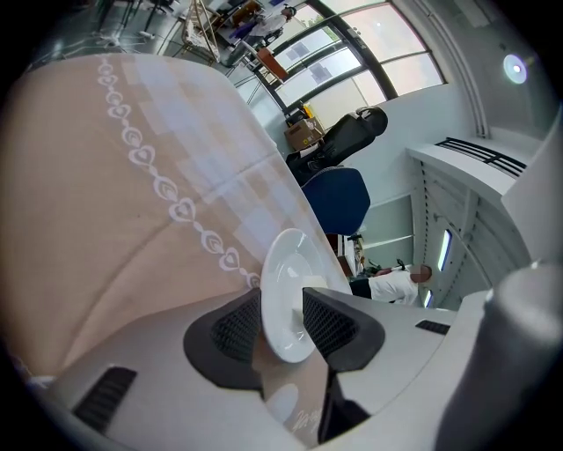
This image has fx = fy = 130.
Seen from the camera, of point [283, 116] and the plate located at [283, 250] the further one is point [283, 116].
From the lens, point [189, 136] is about 8.6 centimeters away.
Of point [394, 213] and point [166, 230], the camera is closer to point [166, 230].
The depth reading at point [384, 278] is 125.6 centimeters.
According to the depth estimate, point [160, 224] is 6.1 centimeters from the camera.
